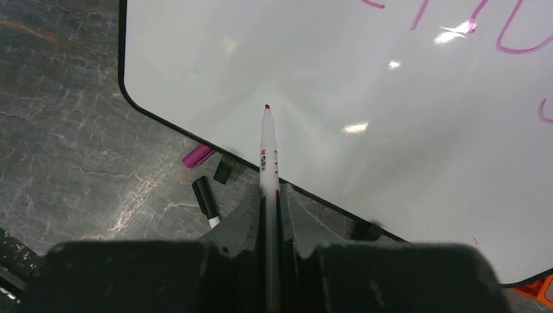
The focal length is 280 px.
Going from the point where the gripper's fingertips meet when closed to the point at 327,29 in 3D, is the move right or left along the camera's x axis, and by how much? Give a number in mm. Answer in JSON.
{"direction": "right", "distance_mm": 34}

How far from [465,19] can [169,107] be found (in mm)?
224

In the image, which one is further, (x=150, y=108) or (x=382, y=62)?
(x=150, y=108)

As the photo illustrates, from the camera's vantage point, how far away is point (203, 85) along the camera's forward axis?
0.23m

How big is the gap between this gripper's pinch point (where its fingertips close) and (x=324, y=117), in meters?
0.09

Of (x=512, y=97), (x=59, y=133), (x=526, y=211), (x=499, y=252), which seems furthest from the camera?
(x=59, y=133)

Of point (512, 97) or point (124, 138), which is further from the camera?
point (124, 138)

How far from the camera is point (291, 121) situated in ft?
0.74

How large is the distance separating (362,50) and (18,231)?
0.34 metres

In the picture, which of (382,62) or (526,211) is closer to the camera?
(382,62)

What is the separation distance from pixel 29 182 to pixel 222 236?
28.6 centimetres

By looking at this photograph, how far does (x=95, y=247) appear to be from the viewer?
0.112ft

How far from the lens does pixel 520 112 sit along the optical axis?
17.9 centimetres

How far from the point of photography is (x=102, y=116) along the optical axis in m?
0.28

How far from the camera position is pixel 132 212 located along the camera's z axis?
272 millimetres

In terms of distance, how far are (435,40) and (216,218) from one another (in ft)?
0.74

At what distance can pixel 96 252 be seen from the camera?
0.110 feet

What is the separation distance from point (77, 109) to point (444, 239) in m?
0.37

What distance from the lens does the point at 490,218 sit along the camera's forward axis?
23.0 centimetres

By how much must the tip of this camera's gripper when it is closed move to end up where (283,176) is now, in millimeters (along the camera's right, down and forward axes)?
(9, 0, 113)

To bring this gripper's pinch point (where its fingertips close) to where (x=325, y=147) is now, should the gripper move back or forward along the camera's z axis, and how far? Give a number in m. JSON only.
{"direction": "forward", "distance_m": 0.082}

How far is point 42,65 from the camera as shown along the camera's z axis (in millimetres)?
274

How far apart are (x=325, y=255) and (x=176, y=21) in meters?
0.22

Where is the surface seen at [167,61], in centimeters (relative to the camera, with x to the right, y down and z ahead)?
(-8.6, -7.7, 22.3)

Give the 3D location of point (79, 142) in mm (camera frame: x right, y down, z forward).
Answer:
(-190, -15, 272)

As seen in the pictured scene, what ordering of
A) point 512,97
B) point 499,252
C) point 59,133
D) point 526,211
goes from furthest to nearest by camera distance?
point 59,133, point 499,252, point 526,211, point 512,97

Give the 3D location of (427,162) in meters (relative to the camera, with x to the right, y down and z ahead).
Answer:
(0.117, 0.004, 0.216)
